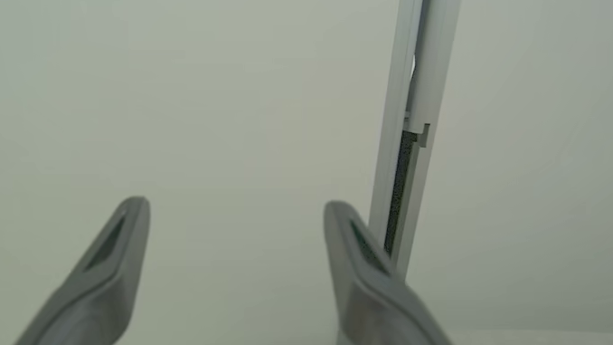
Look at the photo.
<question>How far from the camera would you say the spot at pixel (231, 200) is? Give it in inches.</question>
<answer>roughly 24.6 in</answer>
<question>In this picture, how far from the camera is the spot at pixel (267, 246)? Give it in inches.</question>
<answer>roughly 25.7 in</answer>
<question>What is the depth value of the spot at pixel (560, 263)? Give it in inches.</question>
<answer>roughly 29.0 in</answer>
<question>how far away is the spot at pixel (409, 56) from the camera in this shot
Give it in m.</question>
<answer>roughly 0.607 m</answer>
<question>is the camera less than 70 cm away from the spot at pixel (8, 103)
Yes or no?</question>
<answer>yes</answer>
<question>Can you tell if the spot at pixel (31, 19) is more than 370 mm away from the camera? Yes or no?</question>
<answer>yes</answer>
